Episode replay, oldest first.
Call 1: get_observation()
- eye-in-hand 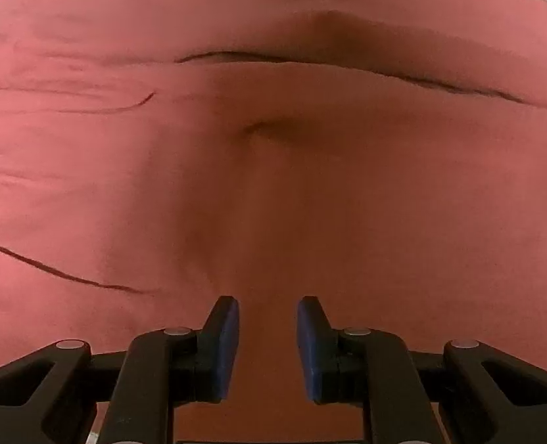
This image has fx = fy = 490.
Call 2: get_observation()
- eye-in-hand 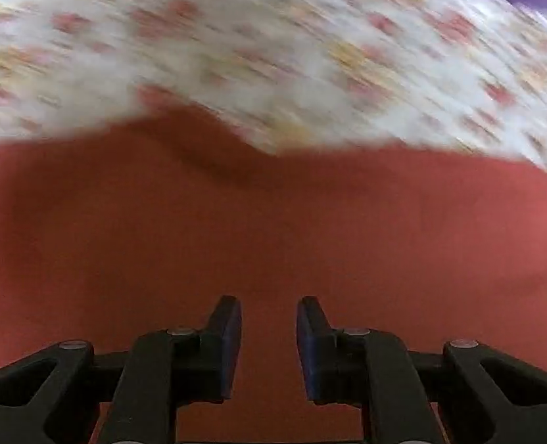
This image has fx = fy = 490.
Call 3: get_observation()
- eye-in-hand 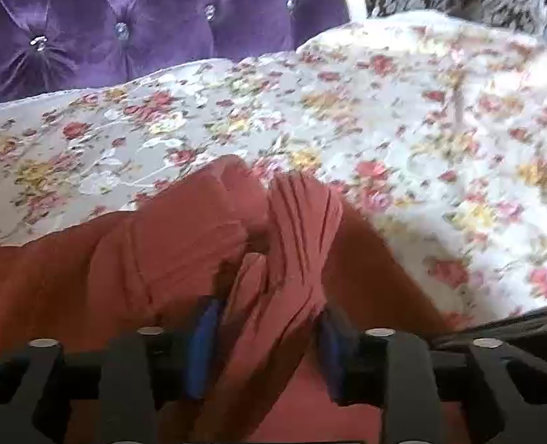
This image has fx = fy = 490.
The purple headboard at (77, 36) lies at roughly 46.0 cm from the camera.
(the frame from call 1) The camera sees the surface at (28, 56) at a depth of 30.6 cm.
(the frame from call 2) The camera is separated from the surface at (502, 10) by 44.9 cm.
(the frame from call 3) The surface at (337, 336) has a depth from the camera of 11.5 cm.
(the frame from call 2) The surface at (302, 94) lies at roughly 31.5 cm from the camera.
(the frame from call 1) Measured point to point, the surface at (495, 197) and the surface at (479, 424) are 19.7 cm apart.
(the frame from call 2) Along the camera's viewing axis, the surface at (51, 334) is 18.8 cm out.
